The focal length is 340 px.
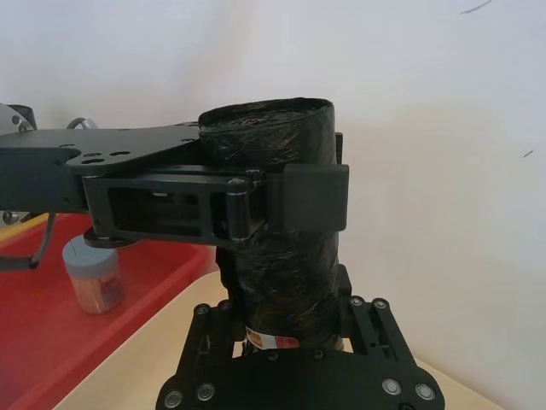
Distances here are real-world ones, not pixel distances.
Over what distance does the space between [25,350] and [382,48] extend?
41.6 cm

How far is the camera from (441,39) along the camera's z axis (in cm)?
19.6

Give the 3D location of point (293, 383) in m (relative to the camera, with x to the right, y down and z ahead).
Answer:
(0.005, 0.053, 0.099)

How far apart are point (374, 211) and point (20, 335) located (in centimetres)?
37.1

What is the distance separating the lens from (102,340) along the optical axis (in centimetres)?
27.8

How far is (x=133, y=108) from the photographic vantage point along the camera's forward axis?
0.401m

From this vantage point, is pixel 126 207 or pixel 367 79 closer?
pixel 126 207

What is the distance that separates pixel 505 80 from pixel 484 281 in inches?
5.71

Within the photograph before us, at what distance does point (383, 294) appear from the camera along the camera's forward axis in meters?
0.310

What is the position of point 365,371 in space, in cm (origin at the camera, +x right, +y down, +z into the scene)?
(2.8, 5.1, 10.2)

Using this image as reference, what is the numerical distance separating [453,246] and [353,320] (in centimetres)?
15.0

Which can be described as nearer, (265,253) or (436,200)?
(265,253)

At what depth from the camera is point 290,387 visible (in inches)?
3.83

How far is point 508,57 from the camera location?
0.592ft

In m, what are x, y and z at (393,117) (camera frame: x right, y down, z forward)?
(0.083, -0.061, 0.234)

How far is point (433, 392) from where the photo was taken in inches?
3.74

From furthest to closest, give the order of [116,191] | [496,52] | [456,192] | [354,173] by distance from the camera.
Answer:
1. [354,173]
2. [456,192]
3. [496,52]
4. [116,191]

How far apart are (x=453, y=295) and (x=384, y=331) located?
17.1cm

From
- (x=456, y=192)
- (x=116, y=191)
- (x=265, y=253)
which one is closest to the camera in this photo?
(x=116, y=191)

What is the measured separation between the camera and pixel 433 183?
23.8cm

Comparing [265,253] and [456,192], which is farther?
[456,192]

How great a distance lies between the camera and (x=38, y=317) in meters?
0.356

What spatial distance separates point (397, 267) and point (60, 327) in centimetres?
34.6
